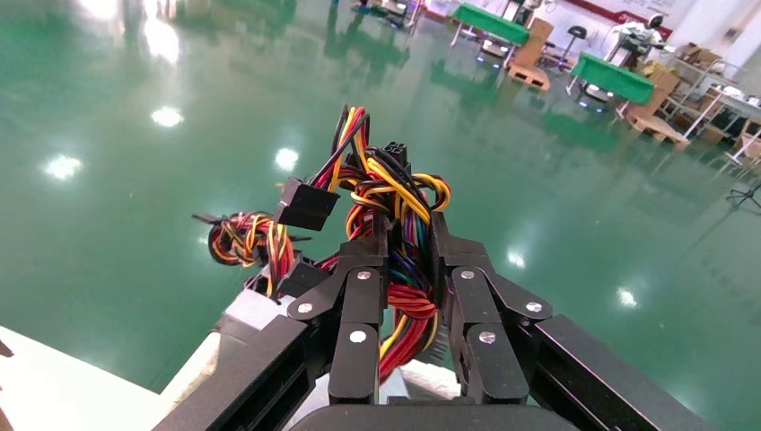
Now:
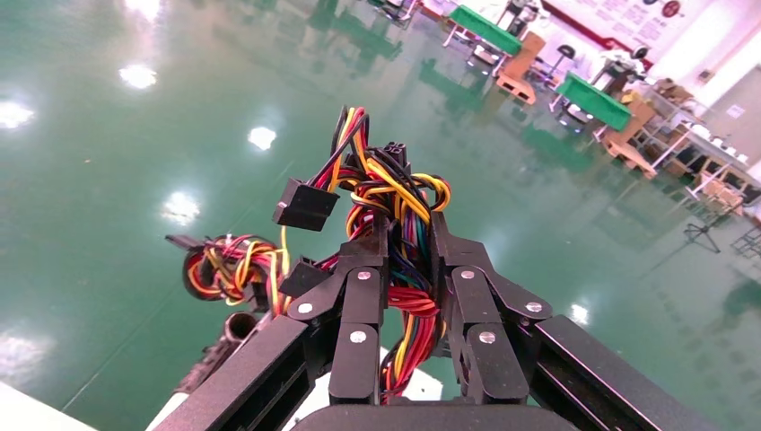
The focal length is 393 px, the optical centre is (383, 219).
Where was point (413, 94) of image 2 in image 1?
[426, 97]
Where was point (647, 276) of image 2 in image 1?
[689, 248]
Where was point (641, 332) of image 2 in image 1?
[687, 306]
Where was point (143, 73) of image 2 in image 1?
[170, 112]
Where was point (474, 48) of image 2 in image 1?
[482, 44]
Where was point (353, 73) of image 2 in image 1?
[365, 85]
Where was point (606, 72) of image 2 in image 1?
[621, 46]
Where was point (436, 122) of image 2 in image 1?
[451, 121]
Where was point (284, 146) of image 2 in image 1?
[306, 165]
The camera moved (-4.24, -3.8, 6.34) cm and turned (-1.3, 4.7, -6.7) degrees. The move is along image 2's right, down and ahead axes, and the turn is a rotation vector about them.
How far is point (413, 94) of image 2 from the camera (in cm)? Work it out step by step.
Match in image 1: (426, 97)
Lens distortion: small
Without the rotation = (426, 97) rotated by (1.3, -4.7, 6.7) degrees = (408, 92)
Shift in x = 408 - 413 = -5 px, too small to triangulate
Depth by eye: about 359.2 cm
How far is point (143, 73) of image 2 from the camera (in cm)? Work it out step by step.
Match in image 1: (170, 112)
Lens distortion: small
Without the rotation = (170, 112) rotated by (1.3, -4.7, 6.7) degrees = (140, 69)
Shift in y = 69 - 73 = -4 px, too small to triangulate
Depth by eye: about 202.5 cm
